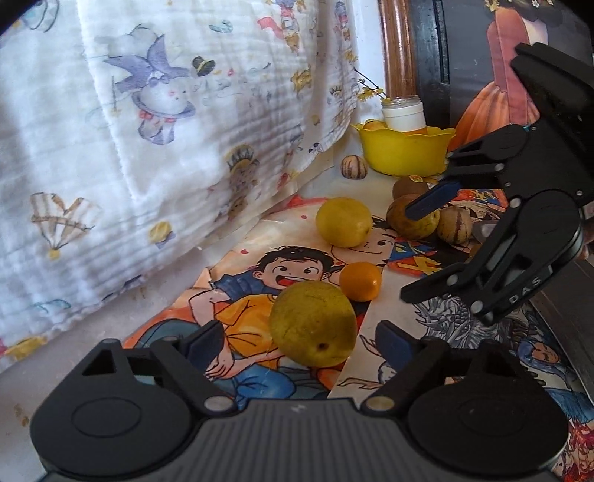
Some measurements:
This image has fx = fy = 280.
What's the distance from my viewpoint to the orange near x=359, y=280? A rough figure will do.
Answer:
21 cm
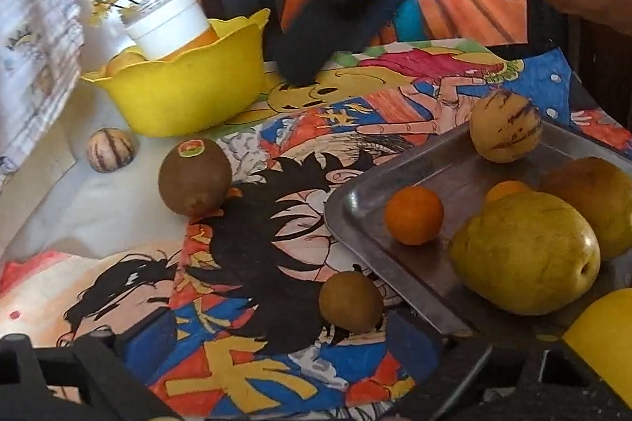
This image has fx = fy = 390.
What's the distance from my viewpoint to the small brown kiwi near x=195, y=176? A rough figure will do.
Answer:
26 cm
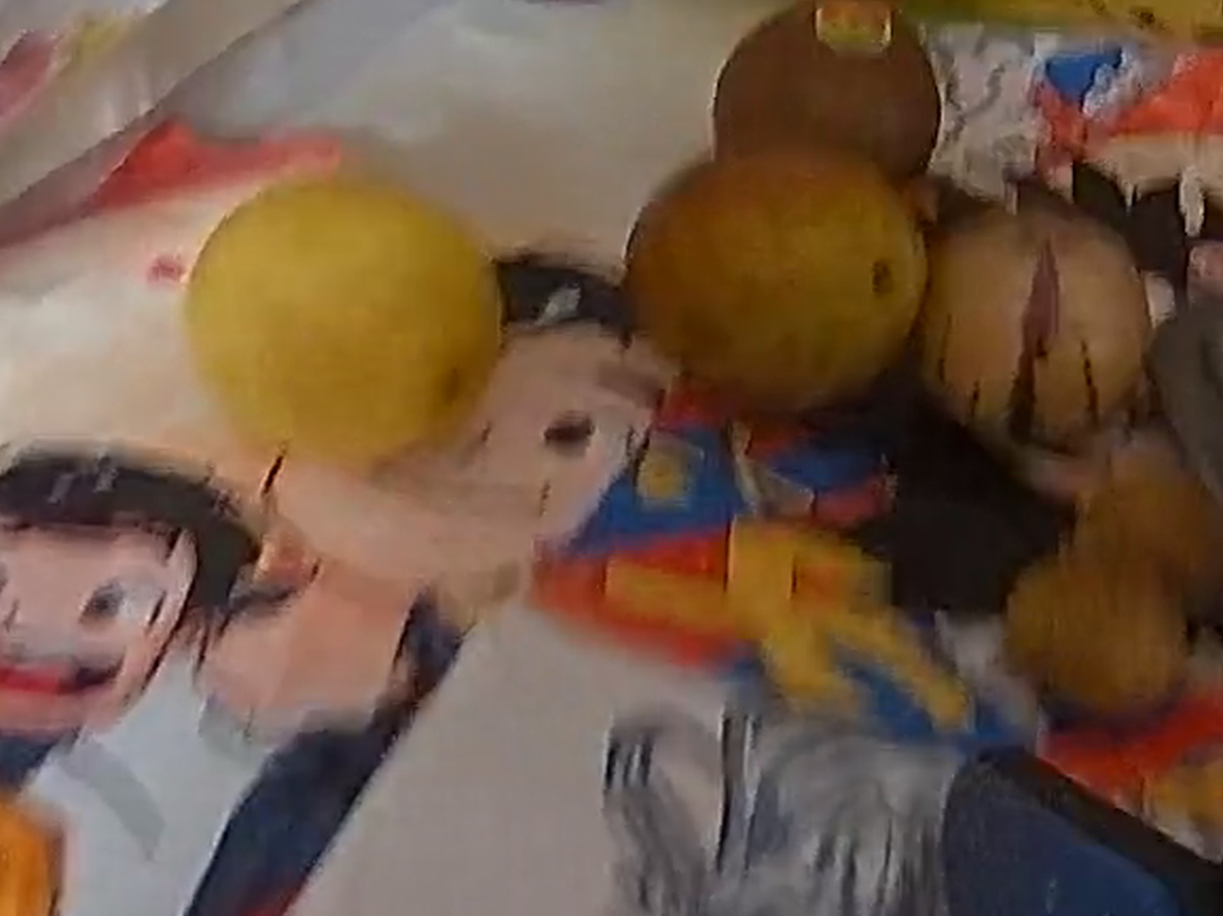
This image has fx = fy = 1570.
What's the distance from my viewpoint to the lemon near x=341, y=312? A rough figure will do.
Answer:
28 cm
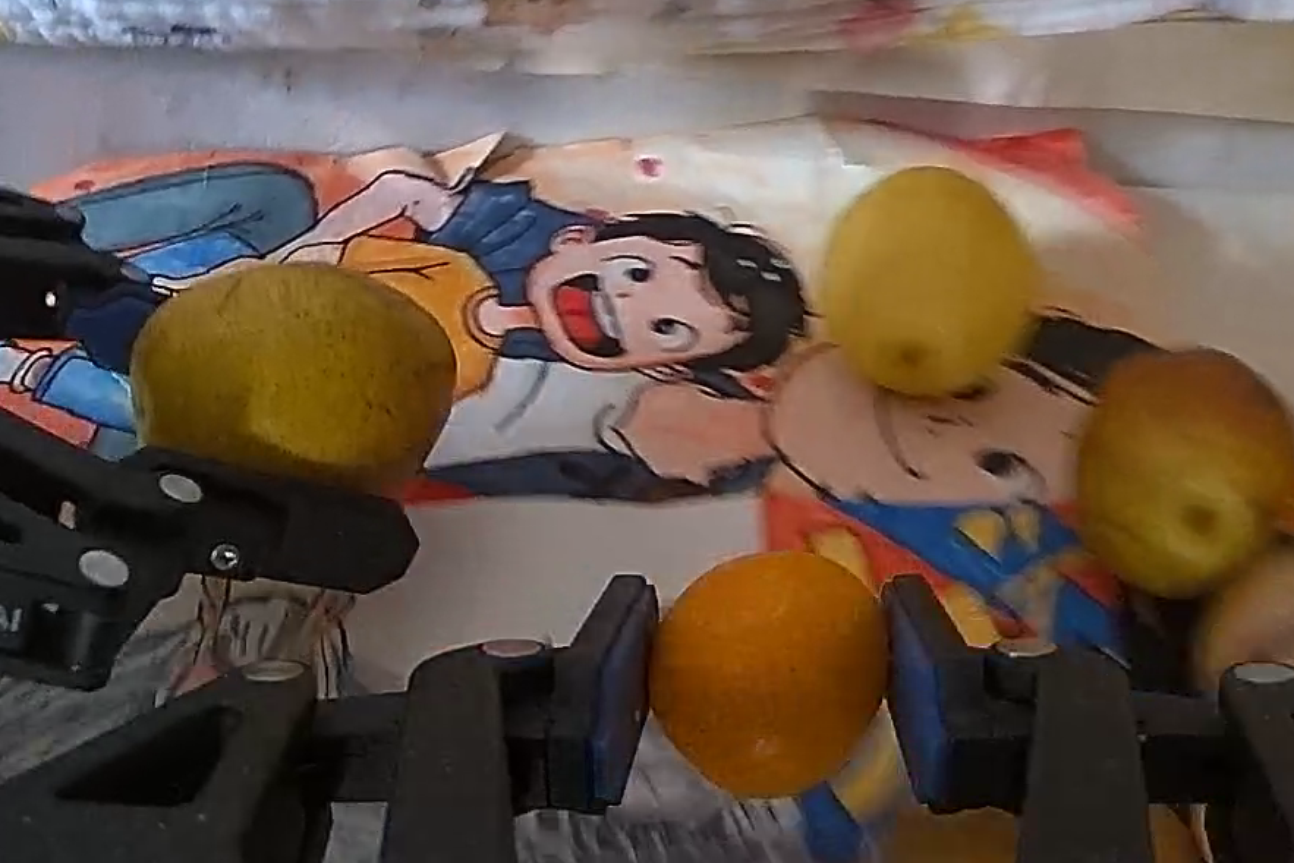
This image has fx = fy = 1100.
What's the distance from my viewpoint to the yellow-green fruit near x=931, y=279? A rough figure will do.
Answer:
25 cm
